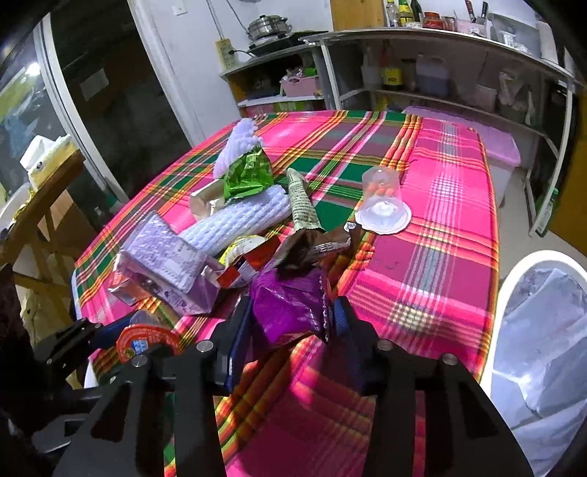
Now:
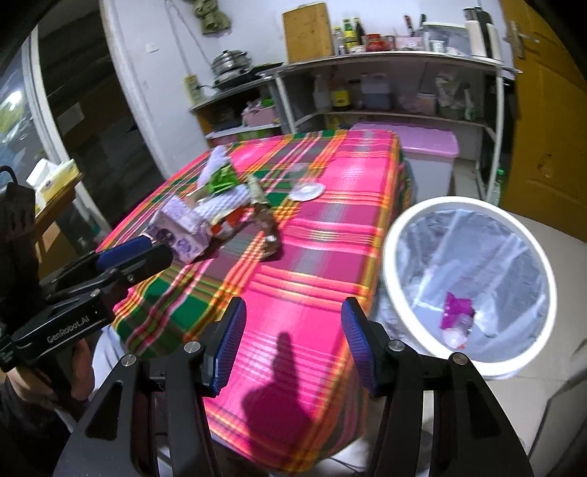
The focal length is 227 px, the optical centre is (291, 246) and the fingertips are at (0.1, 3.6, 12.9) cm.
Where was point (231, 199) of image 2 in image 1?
[259, 211]
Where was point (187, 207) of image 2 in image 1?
[176, 236]
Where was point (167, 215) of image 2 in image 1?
[137, 259]
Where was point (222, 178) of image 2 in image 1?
[246, 171]
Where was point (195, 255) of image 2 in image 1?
[195, 312]
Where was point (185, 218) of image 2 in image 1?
[170, 263]
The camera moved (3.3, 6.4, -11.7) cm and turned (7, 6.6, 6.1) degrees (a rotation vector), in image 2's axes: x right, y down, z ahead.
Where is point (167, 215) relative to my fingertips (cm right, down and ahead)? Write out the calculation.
Match in image 1: (137, 259)
Lens distortion: too large to triangulate
Depth ≈ 21.3 cm
Right of the camera ≈ -13.2 cm
Down from the camera ≈ -3.3 cm
From the fingertips = (right, down, depth) − fingertips = (-13.2, -3.3, 21.3) − (0.1, 3.6, 12.9) = (-13.3, -6.9, 8.4) cm
Between the fingers? no
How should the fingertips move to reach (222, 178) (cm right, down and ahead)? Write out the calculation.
Match in image 1: (246, 171)
Lens distortion: too large to triangulate
Depth ≈ 32.0 cm
Right of the camera ≈ -10.5 cm
Down from the camera ≈ -10.4 cm
From the fingertips = (right, down, depth) − fingertips = (-10.5, -10.4, 32.0) − (0.1, 3.6, 12.9) = (-10.6, -14.0, 19.1) cm
Between the fingers? no
